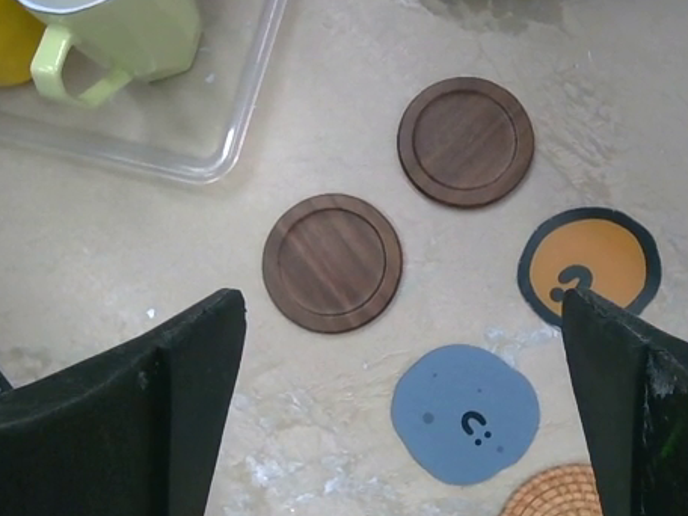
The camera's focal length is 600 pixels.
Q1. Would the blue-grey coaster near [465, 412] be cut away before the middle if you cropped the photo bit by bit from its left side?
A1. no

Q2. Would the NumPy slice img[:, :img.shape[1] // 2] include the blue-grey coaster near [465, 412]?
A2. no

